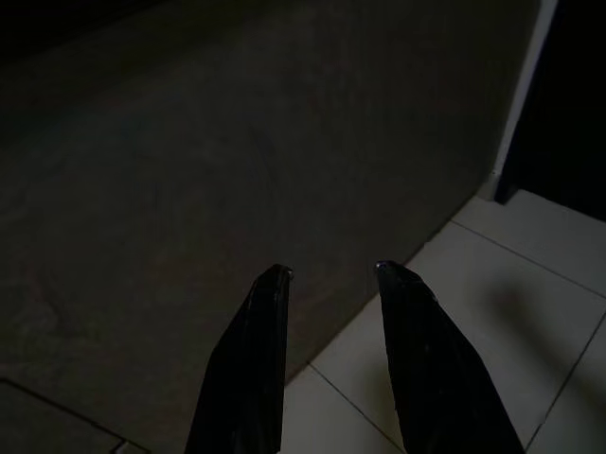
Distance from camera to the spot at (347, 333): does it exceed 20 inches? Write 1 for yes and 0 for no.

1

I'd like the distance from the camera to the spot at (29, 377). Tell me briefly.

Somewhere near 14.5 inches.

The spot at (435, 204) vs the spot at (227, 100), which is nearer the lens? Answer in a sentence.

It looks like the spot at (227, 100) is nearer.

What's the spatial distance between the spot at (29, 377) and the spot at (347, 333)? Answer in a sentence.

My estimate is 26.6 inches.

depth of the spot at (276, 124) relative to the spot at (24, 306), how much more
Tell me briefly.

Roughly 4.1 inches.

How far away from the viewer does the spot at (559, 305) sit? Tell me briefly.

Estimated at 35.4 inches.

Next, the distance between the spot at (24, 306) and the spot at (559, 305). Tell me briefly.

About 40.6 inches.

